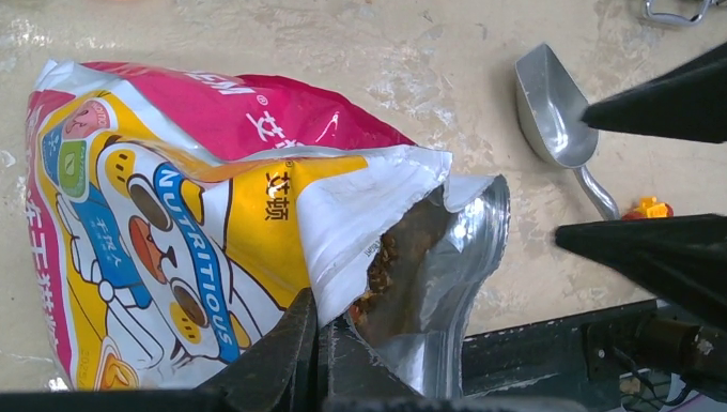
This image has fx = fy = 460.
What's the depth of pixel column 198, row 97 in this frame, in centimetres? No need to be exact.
25 centimetres

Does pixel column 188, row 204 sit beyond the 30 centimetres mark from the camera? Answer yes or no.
No

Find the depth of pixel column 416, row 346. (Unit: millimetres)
225 millimetres

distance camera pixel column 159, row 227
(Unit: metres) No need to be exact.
0.18 metres

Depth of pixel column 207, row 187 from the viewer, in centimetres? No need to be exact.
16 centimetres

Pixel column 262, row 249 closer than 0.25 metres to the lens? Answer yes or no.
Yes

